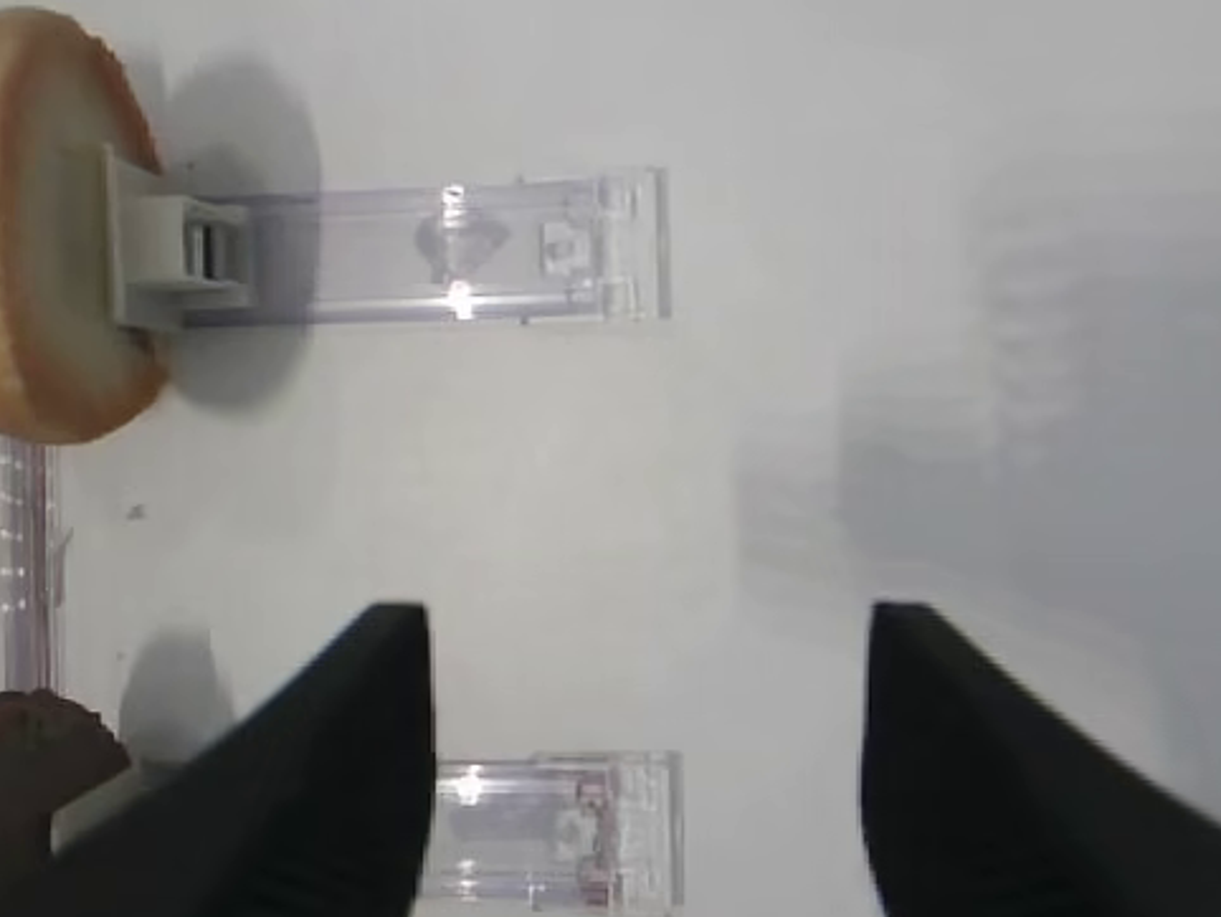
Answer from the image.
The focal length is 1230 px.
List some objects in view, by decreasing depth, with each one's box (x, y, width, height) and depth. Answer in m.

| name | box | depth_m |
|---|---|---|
| clear plastic strip | [185, 170, 484, 157] | 0.310 |
| white plastic clip | [101, 144, 152, 188] | 0.281 |

